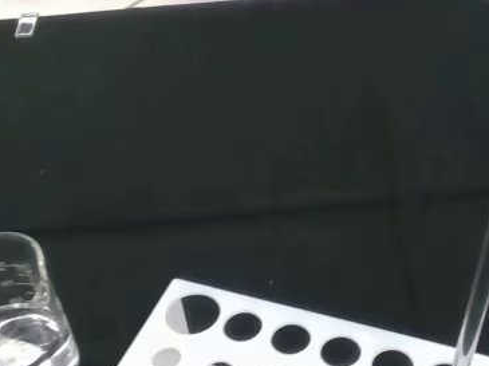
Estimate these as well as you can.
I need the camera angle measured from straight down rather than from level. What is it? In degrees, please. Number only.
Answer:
49
